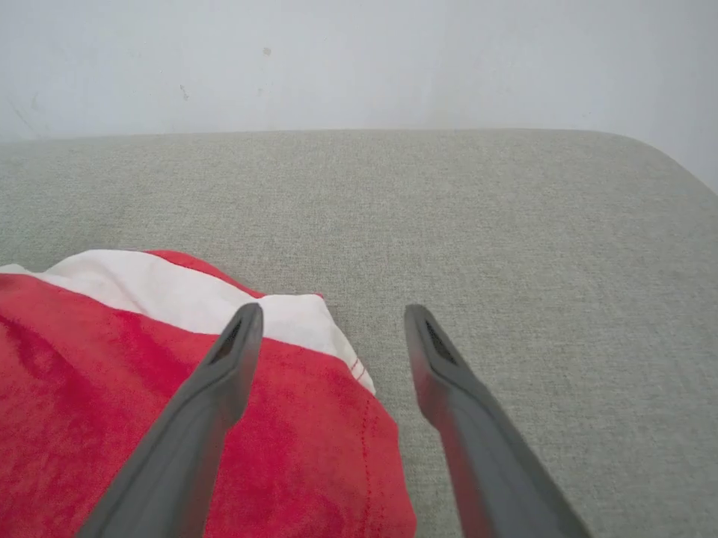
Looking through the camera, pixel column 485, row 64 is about 487 mm away.
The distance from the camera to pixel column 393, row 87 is 506 mm.
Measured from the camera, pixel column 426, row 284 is 211 mm away.
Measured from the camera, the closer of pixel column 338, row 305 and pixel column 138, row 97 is pixel column 338, row 305.
